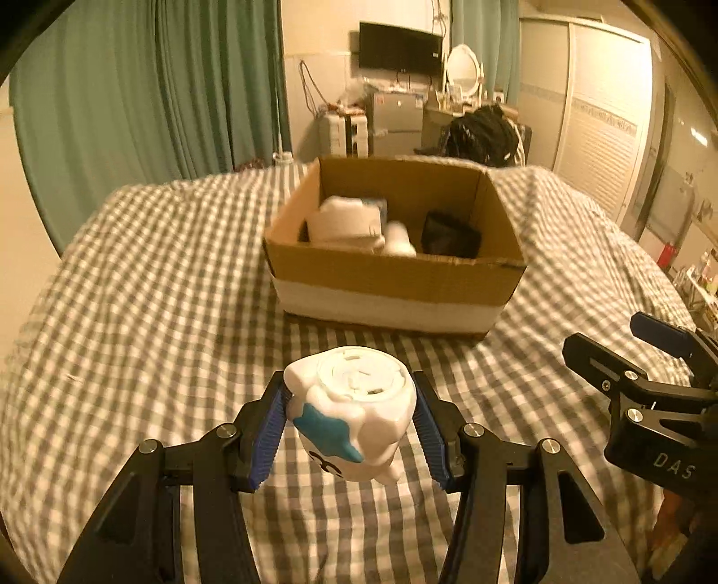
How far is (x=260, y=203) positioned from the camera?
0.366m

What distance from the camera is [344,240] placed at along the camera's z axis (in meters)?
0.263

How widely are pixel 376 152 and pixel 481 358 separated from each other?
183.2 cm

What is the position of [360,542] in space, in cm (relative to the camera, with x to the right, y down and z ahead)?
(0.8, 15.7, 13.5)

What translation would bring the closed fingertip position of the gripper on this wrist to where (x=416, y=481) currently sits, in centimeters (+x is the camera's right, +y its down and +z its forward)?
(5.0, 9.1, 3.7)

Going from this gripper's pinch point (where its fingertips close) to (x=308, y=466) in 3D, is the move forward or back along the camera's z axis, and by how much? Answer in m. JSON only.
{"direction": "forward", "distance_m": 0.051}

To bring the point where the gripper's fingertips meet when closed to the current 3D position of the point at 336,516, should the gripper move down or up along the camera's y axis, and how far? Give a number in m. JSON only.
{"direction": "down", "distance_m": 0.111}

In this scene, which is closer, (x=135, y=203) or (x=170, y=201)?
(x=135, y=203)

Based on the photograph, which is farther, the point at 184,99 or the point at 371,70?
the point at 371,70

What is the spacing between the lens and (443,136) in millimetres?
1162

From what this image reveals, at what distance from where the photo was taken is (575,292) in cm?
21.8

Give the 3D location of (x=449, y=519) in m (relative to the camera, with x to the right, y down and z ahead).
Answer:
(0.064, 0.134, 0.127)

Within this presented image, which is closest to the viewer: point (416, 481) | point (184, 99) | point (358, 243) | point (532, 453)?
point (532, 453)

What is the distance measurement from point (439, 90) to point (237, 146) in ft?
5.578

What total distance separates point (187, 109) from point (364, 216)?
209.4 centimetres

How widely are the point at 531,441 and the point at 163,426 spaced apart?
0.852 ft

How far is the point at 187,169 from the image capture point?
1.632 metres

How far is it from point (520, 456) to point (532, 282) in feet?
0.861

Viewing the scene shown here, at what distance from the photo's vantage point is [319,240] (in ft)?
0.884

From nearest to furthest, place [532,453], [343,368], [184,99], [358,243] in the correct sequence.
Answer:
[532,453] < [343,368] < [358,243] < [184,99]

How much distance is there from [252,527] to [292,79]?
225.7 centimetres

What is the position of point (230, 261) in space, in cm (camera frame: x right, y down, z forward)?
(-14.2, -5.6, 31.0)

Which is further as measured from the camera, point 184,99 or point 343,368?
point 184,99

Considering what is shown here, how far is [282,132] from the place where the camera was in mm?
1755

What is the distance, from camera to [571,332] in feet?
0.637

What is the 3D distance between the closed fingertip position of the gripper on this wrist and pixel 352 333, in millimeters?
142

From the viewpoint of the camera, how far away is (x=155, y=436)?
14.0 cm
